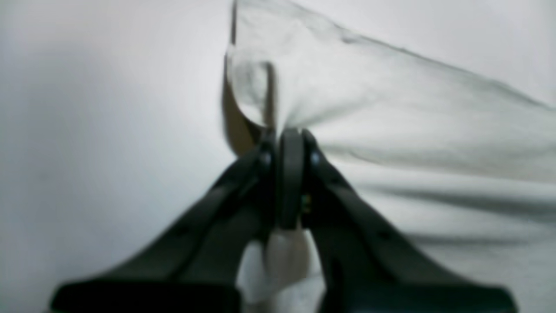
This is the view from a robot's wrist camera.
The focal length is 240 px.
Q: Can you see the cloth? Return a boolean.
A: True
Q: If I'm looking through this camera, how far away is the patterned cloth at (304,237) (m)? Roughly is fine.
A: Not in the image.
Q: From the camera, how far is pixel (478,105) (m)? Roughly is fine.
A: 0.18 m.
